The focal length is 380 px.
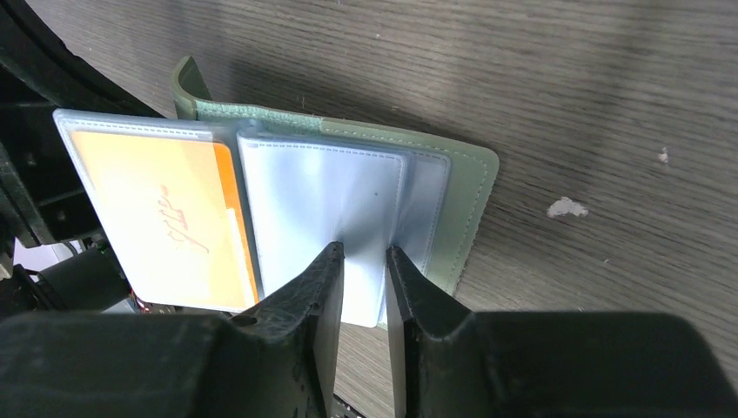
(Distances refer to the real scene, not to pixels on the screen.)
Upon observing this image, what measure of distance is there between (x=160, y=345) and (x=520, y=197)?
0.357 feet

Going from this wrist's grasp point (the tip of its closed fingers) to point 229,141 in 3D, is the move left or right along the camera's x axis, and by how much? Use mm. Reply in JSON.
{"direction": "left", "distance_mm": 43}

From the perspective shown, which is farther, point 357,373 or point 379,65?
point 357,373

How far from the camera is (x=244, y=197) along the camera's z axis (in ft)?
0.447

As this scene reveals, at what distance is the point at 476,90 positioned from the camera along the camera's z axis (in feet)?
0.365

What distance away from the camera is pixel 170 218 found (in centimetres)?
14.3

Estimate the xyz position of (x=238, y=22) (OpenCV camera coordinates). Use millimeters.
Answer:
(-55, -78, 155)

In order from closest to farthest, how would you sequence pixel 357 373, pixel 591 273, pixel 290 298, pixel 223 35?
1. pixel 290 298
2. pixel 591 273
3. pixel 223 35
4. pixel 357 373

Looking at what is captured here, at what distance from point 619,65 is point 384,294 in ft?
0.362

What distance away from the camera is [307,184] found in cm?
12.8

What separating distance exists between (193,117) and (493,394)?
0.134 m

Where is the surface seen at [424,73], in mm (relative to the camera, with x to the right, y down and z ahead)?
(17, -43, 119)

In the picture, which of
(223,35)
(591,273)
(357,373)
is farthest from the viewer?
(357,373)

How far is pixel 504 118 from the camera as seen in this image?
4.34 inches

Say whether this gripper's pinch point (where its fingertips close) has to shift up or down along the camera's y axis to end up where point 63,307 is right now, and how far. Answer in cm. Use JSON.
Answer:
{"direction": "down", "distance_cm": 7.0}

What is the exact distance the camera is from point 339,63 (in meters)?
0.135

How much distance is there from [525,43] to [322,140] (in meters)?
0.065

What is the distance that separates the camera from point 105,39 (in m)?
0.224

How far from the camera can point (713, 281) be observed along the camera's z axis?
97mm

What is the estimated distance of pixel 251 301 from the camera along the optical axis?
0.545ft

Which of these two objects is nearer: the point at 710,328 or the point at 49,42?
the point at 710,328

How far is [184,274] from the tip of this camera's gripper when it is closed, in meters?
0.079

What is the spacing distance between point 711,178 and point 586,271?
41mm

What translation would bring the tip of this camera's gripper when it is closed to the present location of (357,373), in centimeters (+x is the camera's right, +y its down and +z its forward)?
(-0.5, 8.0, 7.5)

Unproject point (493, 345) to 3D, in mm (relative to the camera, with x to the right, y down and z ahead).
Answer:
(11, 12, 33)

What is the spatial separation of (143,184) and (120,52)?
136 millimetres

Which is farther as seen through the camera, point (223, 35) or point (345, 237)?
point (223, 35)
